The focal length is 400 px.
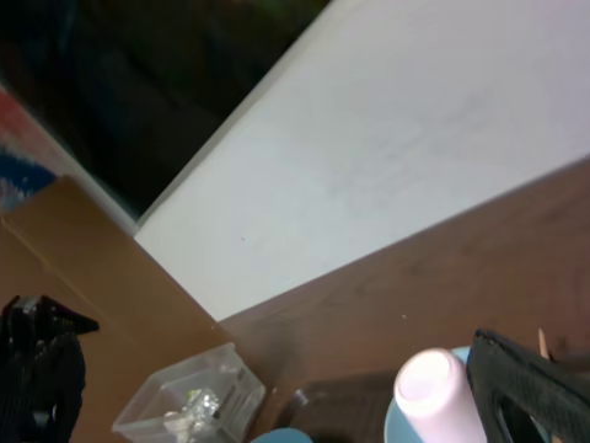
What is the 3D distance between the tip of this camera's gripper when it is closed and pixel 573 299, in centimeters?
38.9

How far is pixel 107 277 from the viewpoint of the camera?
3.429 feet

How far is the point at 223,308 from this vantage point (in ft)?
3.702

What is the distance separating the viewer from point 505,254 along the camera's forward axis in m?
0.498

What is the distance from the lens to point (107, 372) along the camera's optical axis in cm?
94.6

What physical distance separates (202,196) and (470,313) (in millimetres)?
619

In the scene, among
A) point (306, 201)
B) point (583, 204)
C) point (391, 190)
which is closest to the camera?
point (583, 204)

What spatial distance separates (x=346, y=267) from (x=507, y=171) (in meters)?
0.342

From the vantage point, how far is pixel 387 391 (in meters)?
0.446

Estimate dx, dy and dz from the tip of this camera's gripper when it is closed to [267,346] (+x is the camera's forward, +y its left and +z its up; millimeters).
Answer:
(688, 49, -211)

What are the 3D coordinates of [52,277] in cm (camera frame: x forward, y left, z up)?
(95.6, 61.0, -14.1)

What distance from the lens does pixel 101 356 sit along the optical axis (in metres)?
0.954

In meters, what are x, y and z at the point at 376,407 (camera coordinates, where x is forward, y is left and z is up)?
(0.439, -0.088, -0.202)

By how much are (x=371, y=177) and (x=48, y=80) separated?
0.856m

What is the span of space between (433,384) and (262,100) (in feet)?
1.768

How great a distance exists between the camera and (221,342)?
997 millimetres

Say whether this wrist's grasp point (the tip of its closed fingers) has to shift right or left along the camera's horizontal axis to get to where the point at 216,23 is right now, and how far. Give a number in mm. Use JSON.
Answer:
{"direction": "left", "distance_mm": 130}

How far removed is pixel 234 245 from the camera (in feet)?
3.101

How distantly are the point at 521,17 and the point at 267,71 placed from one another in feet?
1.233

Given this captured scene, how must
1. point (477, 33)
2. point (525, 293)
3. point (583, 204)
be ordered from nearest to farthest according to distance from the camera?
1. point (525, 293)
2. point (583, 204)
3. point (477, 33)

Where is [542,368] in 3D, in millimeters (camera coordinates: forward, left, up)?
(75, -45, -27)

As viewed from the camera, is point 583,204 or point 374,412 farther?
point 583,204

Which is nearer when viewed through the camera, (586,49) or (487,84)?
(586,49)

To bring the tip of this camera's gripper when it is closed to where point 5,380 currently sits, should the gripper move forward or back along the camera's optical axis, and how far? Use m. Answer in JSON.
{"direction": "back", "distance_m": 0.029}

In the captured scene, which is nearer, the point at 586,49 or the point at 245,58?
the point at 586,49

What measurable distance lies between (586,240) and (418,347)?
207 millimetres

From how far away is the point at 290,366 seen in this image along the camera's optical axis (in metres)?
0.656
